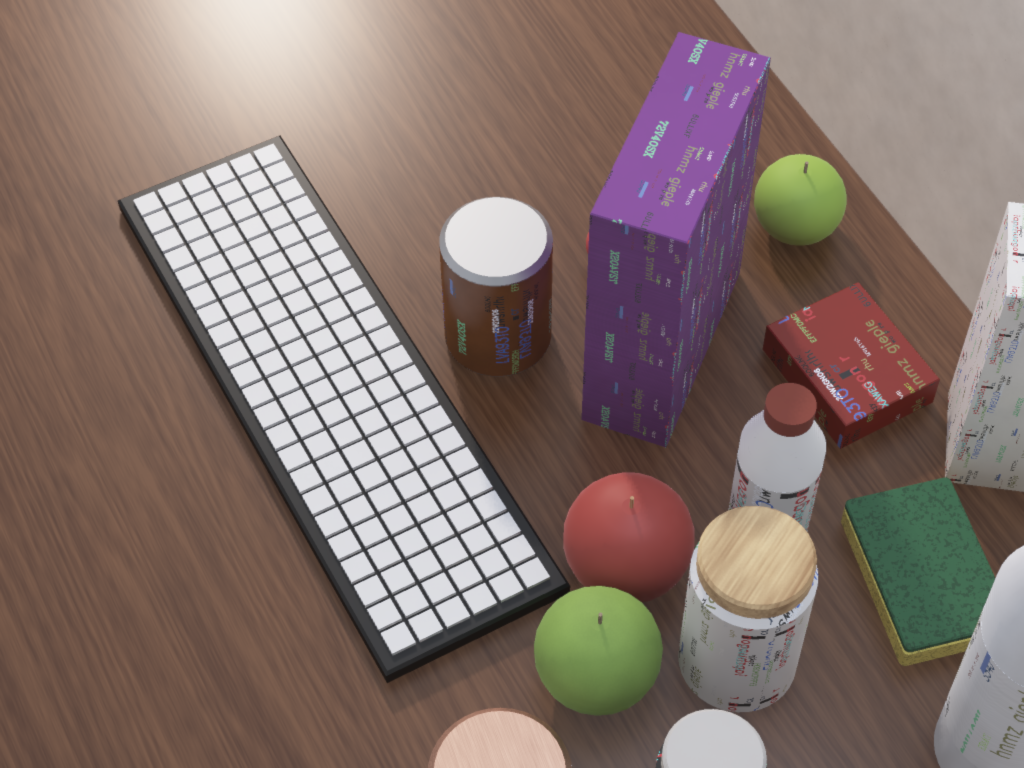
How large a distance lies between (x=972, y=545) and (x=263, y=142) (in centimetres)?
59.0

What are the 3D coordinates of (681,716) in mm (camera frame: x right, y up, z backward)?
(104, -203, -1190)

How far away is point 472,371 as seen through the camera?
1.33 meters

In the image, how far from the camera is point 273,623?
122.9 cm

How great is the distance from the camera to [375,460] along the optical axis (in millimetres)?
1281

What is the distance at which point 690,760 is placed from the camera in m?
1.03

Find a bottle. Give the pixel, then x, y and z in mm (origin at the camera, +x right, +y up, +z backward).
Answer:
(781, 455), at (161, -43, -1161)

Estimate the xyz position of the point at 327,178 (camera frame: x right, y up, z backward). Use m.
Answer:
(-0.136, 0.152, -1.438)

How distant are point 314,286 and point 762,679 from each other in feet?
1.41

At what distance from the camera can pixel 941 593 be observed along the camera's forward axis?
1.21m

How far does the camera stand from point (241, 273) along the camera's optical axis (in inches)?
53.79

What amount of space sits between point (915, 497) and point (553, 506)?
0.765 ft

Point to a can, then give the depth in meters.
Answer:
(497, 285), 1.247 meters

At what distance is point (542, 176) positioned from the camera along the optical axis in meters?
1.44

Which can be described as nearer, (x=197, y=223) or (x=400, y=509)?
(x=400, y=509)

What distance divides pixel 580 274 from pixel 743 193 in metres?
0.16

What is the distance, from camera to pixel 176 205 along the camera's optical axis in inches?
55.20

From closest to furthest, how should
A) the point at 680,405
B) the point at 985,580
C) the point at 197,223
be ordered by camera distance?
1. the point at 985,580
2. the point at 680,405
3. the point at 197,223

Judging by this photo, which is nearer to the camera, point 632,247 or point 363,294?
point 632,247
